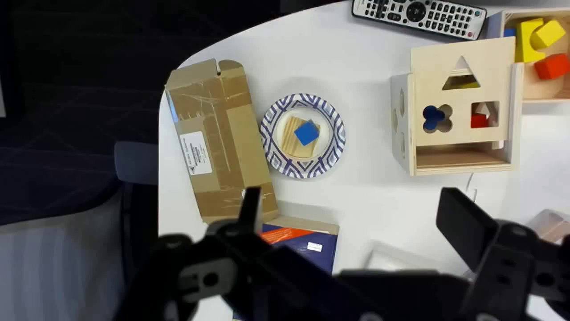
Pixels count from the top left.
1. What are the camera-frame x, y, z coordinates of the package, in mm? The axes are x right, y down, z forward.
(-109, -31, 550)
